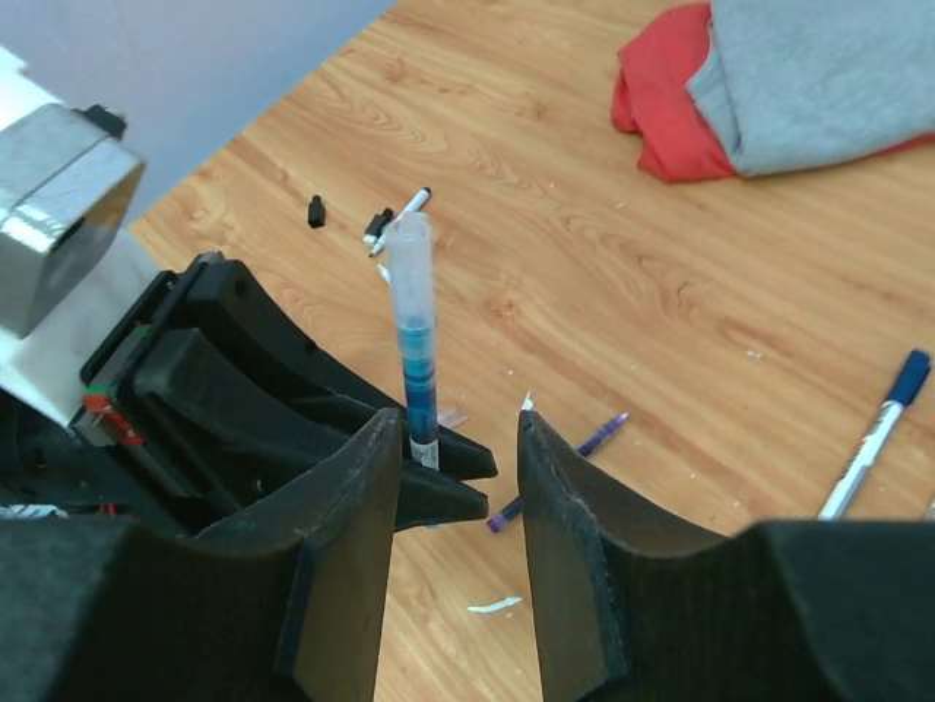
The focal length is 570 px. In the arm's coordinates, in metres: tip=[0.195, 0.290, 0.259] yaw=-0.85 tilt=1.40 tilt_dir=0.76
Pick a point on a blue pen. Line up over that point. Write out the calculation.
Blue pen: at (406, 234)
Going straight down, the gripper lands at: (483, 490)
Error right in the image ≈ -0.001 m
Error up in the image ≈ 0.035 m
Image right, in the arm's axes = (cos(yaw), sin(yaw)) = (cos(-0.85), sin(-0.85)) = (0.660, -0.751)
Image up, in the arm's axes = (-sin(yaw), cos(yaw)) = (0.751, 0.660)
Move = error right * image right + error up * image up = -0.001 * (0.660, -0.751) + 0.035 * (0.751, 0.660) = (0.026, 0.024) m
New position = tip + move = (0.195, 0.290) + (0.026, 0.024) = (0.221, 0.314) m
Distance to move = sqrt(0.026^2 + 0.024^2) = 0.035 m
Lined up before the move (within 0.02 m)? 0.035 >= 0.02, so no
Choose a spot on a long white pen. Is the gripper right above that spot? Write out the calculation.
Long white pen: at (417, 204)
Going straight down, the gripper lands at: (483, 490)
Error right in the image ≈ -0.088 m
Error up in the image ≈ 0.317 m
Image right, in the arm's axes = (cos(yaw), sin(yaw)) = (cos(-0.85), sin(-0.85)) = (0.660, -0.751)
Image up, in the arm's axes = (-sin(yaw), cos(yaw)) = (0.751, 0.660)
Move = error right * image right + error up * image up = -0.088 * (0.660, -0.751) + 0.317 * (0.751, 0.660) = (0.180, 0.275) m
New position = tip + move = (0.195, 0.290) + (0.180, 0.275) = (0.375, 0.565) m
Distance to move = sqrt(0.180^2 + 0.275^2) = 0.329 m
Lined up (within 0.02 m)? 0.329 >= 0.02, so no
